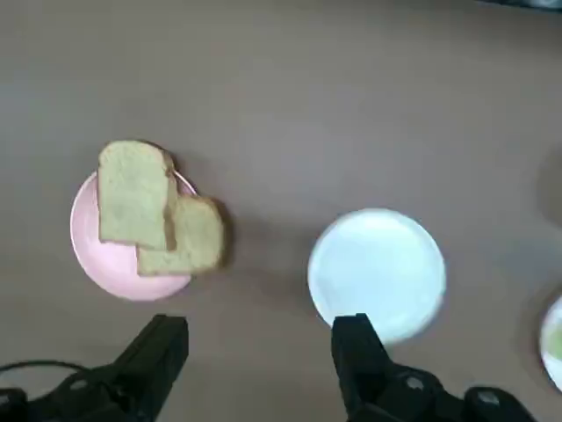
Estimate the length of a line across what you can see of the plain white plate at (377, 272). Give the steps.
Physical size ≈ 19.3 cm
Edges: (311, 251), (444, 296)
Apparent size = sqrt((444 - 311)^2 + (296 - 251)^2) = 140 px
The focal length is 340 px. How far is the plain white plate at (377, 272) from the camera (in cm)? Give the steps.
Distance from the camera = focal length * physical size / apparent size = 340 * 19.3 / 140 = 46.9 cm
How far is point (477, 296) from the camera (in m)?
0.479
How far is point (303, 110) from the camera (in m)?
0.475
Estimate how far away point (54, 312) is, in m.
0.521
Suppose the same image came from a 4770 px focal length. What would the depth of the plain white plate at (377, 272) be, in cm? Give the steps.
Distance from the camera = focal length * physical size / apparent size = 4770 * 19.3 / 140 = 657.6 cm
